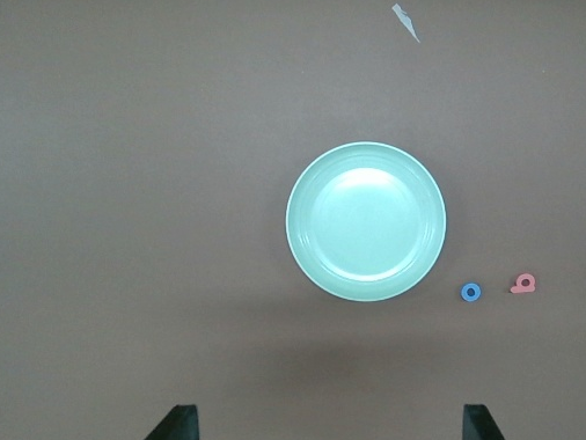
> Tell me which way, left or right, the TCP should go for the pale mint-green plate at 365,219.
Right, I think.
> Estimate the vertical offset, in the gripper's frame, from the end-effector axis to the pale mint-green plate at 365,219. Give it in meters.
Estimate: 0.058 m up.
> Suppose you drive the end effector forward by 0.7 m. Would you still come up short of the pale mint-green plate at 365,219? Write 1 for yes and 0 for no.
0
